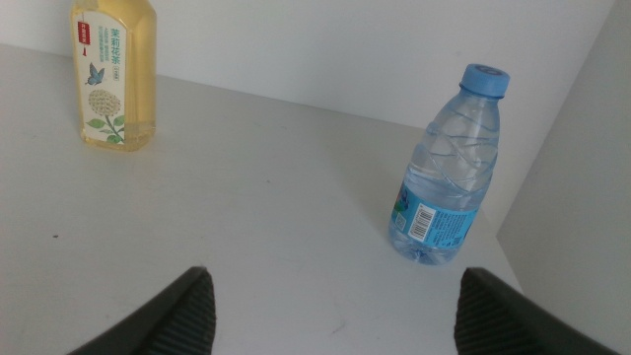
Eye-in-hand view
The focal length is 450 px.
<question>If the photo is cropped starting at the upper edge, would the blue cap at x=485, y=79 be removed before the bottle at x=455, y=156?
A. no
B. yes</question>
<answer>B</answer>
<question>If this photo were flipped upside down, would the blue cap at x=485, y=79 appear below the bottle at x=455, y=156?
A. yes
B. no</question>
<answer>A</answer>
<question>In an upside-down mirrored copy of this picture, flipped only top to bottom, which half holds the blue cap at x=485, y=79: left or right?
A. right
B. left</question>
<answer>A</answer>
